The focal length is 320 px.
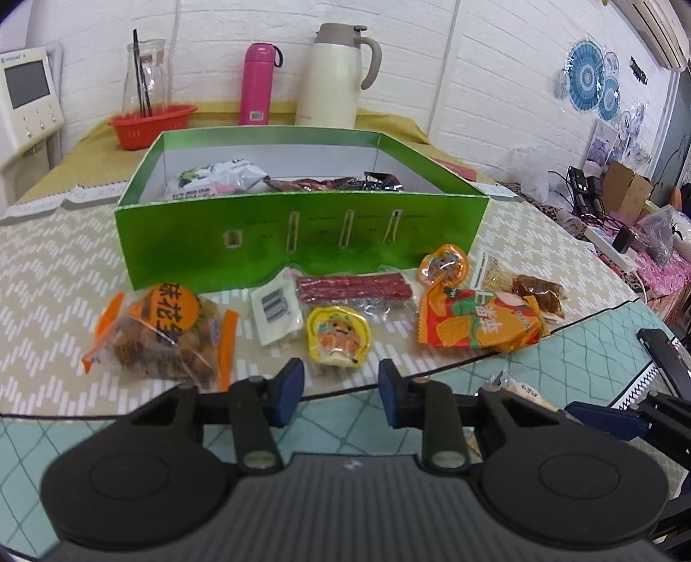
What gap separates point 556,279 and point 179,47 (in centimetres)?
79.7

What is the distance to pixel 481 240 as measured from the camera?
0.341 m

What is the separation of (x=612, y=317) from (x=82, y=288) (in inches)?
19.49

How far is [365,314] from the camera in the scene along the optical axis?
0.214m

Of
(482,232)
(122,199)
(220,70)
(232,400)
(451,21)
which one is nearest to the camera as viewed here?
(232,400)

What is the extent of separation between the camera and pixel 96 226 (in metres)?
0.240

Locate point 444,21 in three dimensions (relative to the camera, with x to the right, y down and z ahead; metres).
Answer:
(0.231, -0.694, 0.601)

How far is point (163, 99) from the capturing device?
457mm

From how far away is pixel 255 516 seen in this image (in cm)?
4.3

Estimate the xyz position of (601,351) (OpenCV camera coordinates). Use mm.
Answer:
(219, 57, 222)

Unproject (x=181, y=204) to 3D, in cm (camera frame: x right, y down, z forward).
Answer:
(-9.7, -4.6, 15.5)

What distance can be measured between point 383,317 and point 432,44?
79.6cm

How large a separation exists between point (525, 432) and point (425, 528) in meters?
0.039

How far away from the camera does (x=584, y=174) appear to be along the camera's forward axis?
112.3cm

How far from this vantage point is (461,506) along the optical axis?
0.150ft

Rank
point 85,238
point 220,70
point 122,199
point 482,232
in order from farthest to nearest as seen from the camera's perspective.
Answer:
point 220,70 → point 482,232 → point 85,238 → point 122,199

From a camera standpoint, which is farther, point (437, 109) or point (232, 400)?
point (437, 109)

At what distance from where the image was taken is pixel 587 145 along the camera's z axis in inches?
40.63

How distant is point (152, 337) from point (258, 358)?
2.52 inches

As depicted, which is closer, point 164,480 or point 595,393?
point 164,480

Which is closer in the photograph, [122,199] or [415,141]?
[122,199]

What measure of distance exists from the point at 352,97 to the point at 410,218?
0.493 metres

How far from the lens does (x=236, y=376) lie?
0.158 meters
